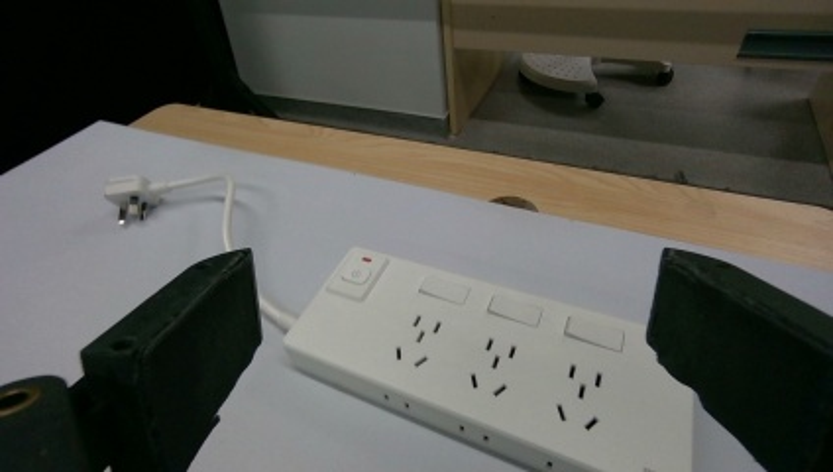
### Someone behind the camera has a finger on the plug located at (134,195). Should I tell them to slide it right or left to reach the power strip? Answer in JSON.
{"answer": "right"}

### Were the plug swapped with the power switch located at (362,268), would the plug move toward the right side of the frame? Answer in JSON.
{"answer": "yes"}

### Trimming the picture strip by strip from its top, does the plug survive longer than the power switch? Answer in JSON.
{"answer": "no"}

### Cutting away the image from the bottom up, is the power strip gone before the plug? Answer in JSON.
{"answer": "yes"}

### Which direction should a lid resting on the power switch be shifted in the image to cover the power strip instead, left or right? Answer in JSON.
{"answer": "right"}

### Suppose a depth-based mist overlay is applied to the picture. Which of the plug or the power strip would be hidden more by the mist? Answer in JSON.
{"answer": "the plug"}

